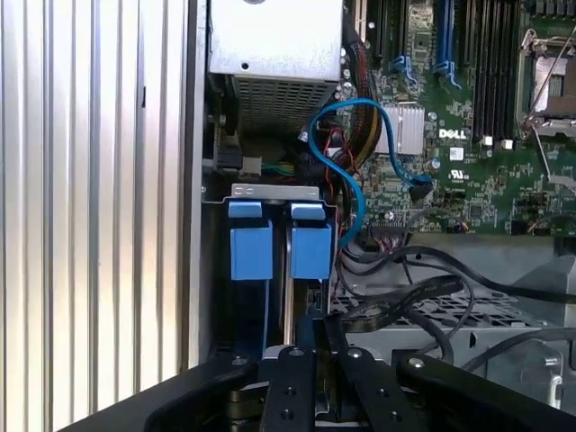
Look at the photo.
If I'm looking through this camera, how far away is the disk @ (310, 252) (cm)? 18.1 centimeters.
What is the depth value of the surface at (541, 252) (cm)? 35.7 centimeters.
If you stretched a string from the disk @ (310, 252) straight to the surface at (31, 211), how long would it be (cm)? 26.8 centimeters.
